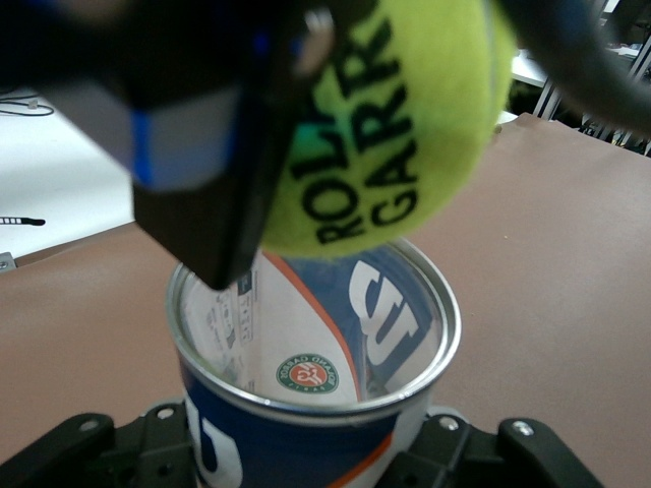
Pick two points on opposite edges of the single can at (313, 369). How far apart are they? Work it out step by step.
Physical size ≈ 6.8 cm
Opposite edges: (184, 382), (451, 357)
Apparent size = √((451 - 184)² + (382 - 357)²) = 268 px
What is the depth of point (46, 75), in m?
0.064
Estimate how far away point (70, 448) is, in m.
0.092
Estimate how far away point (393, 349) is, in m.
0.133
